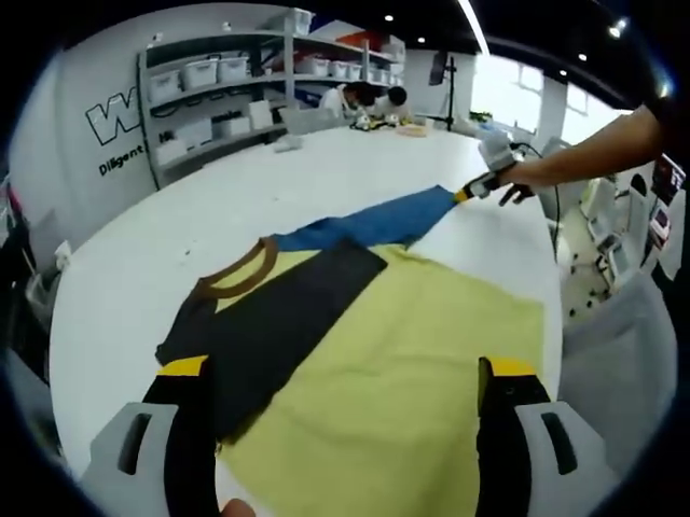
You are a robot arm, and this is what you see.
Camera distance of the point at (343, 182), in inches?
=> 21.8
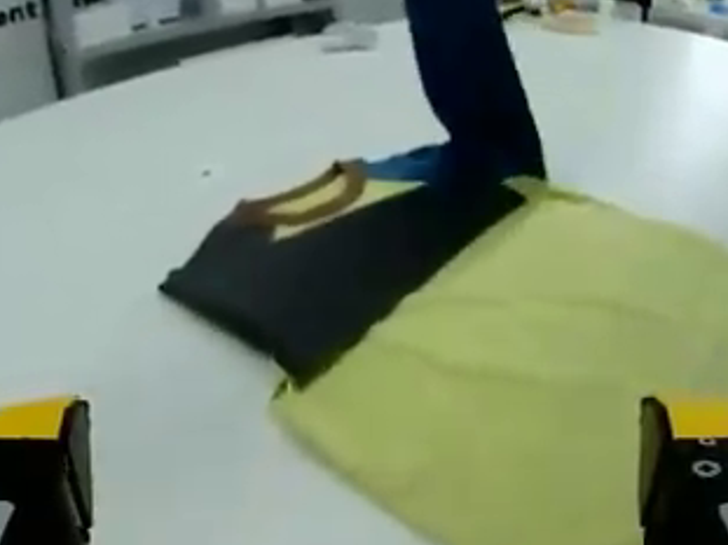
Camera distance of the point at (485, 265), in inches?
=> 15.1
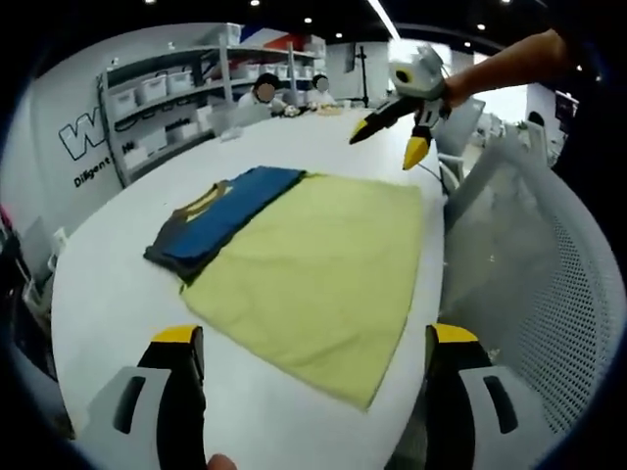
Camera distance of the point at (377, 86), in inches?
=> 167.6
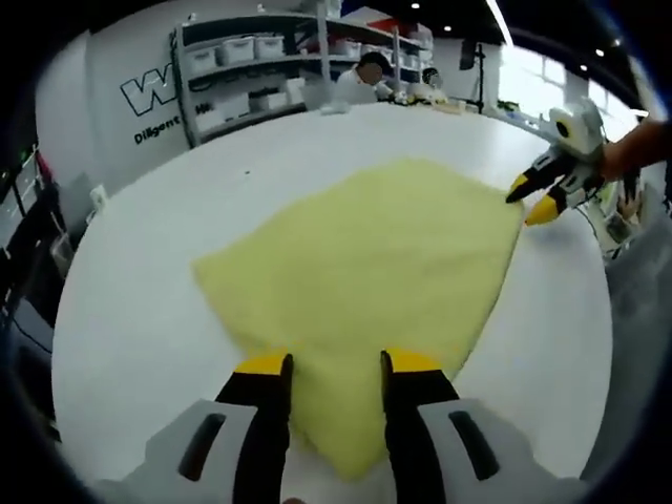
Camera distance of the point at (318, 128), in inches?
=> 23.7
